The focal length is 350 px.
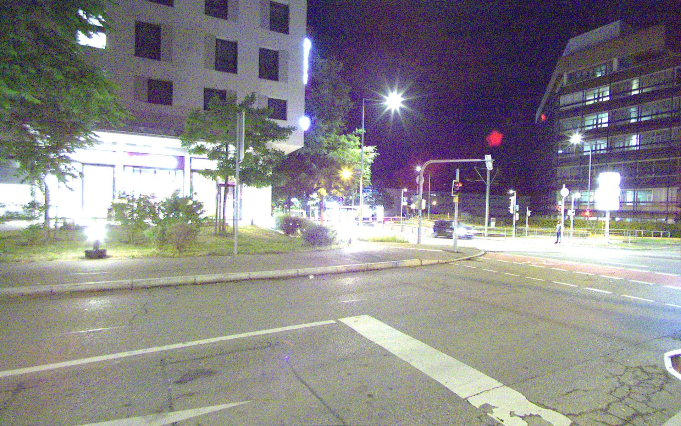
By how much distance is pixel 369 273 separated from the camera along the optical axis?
8390 millimetres

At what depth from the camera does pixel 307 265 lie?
842 centimetres

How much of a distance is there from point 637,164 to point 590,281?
54999mm

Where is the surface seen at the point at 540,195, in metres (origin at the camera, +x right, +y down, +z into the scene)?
(42.21, -4.19, 74.70)

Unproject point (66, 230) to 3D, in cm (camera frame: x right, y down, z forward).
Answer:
(-986, 51, 1245)

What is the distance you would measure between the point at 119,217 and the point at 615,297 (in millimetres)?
12327

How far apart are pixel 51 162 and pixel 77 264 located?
3152mm

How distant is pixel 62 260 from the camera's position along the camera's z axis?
7.35 m

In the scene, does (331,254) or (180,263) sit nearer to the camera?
(180,263)

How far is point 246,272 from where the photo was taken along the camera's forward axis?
7.39 meters

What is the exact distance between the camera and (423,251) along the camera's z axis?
1273 centimetres

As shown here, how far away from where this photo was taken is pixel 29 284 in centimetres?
554

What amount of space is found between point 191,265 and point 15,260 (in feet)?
11.3

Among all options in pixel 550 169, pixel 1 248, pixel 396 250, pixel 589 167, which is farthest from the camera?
pixel 550 169

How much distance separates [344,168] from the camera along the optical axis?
3080cm

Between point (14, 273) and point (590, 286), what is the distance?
11118mm

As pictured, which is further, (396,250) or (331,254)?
(396,250)

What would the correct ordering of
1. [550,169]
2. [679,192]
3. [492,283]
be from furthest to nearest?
1. [550,169]
2. [679,192]
3. [492,283]

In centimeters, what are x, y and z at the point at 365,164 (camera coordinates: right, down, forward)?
(222, -487, 3441)

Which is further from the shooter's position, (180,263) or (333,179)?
(333,179)

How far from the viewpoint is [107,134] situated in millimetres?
16557

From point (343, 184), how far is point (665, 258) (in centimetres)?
2252

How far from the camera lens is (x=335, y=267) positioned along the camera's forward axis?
28.4ft
